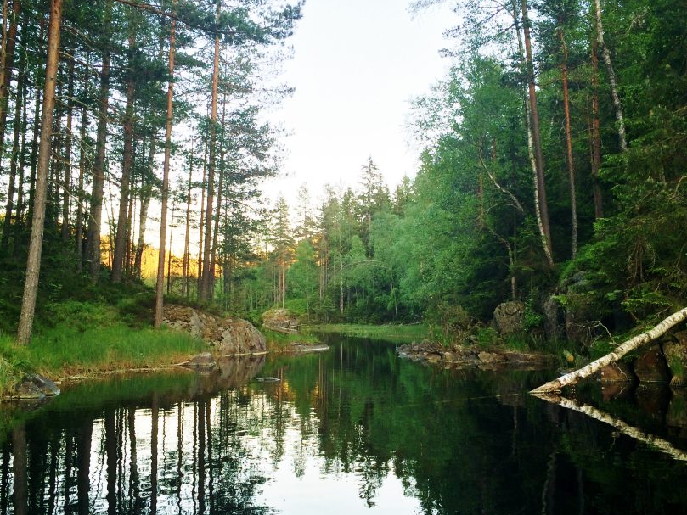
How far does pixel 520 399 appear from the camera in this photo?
14.4 meters

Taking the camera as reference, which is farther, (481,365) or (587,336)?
(481,365)

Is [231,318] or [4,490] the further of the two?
[231,318]

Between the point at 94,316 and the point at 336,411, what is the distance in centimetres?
1243

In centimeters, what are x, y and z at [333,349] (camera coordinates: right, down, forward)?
(-62, 598, 3613)

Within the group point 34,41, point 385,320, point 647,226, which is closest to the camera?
point 647,226

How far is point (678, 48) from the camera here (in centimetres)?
1612

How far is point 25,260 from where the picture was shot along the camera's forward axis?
76.2 ft

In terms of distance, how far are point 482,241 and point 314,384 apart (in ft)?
51.4

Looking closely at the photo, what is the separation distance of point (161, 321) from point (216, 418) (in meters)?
13.5

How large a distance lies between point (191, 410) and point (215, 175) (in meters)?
22.3

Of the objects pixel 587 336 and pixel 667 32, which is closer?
pixel 667 32

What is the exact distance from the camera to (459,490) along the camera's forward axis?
23.9ft

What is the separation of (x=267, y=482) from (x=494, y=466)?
3369mm

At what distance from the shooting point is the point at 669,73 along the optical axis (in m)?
16.3

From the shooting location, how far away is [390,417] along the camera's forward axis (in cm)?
1269

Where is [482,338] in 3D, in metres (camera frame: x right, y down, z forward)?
(6.82, 3.94, 26.87)

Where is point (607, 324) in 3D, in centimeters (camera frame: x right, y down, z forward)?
(1038, 264, 2134)

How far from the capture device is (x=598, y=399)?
14.1m

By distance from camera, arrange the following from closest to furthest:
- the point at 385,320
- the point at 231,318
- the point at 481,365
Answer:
the point at 481,365 < the point at 231,318 < the point at 385,320

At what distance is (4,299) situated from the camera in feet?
62.5

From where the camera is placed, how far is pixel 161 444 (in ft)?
32.8

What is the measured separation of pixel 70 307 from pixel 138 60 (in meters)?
9.56
